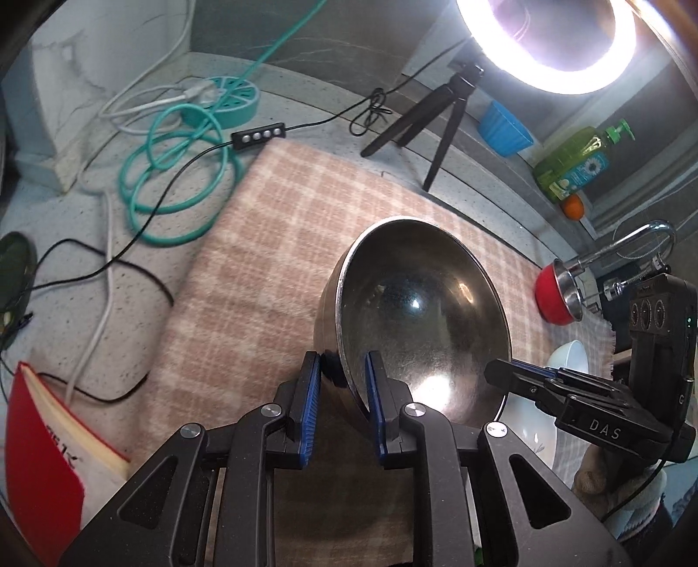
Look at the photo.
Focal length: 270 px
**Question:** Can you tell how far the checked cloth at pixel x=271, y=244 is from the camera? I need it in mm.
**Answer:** 215 millimetres

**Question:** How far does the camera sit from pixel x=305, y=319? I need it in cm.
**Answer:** 21 centimetres

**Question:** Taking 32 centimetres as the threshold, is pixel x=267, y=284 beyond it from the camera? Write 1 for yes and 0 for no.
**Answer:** 0

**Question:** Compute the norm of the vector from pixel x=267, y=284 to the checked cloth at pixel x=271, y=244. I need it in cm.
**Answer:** 4 centimetres

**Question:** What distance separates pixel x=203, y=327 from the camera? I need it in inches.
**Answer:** 7 inches

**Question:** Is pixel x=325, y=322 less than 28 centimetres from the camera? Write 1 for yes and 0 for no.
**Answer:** 1

